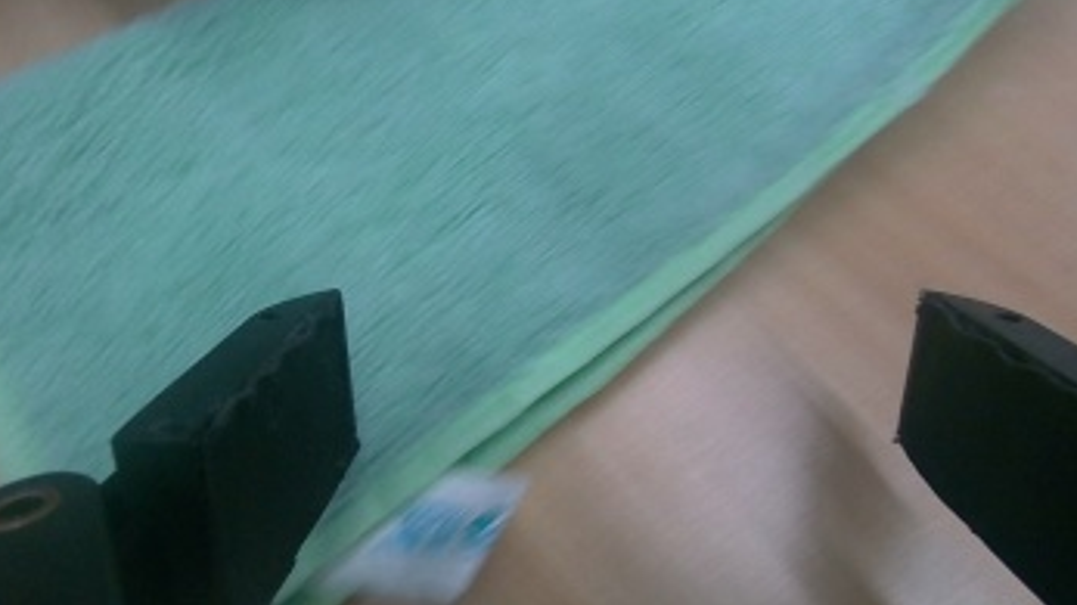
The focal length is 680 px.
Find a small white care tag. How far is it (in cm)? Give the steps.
Pixel: (414, 566)
Opposite edges: (376, 597), (524, 479)
Span in the image = sqrt((524 - 376)^2 + (597 - 479)^2) = 189 px
Physical span ≈ 2.9 cm
Distance = focal length * physical span / span in the image = 680 * 2.9 / 189 = 10.4 cm
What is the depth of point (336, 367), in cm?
8.7
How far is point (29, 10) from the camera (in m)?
0.171
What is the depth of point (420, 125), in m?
0.141
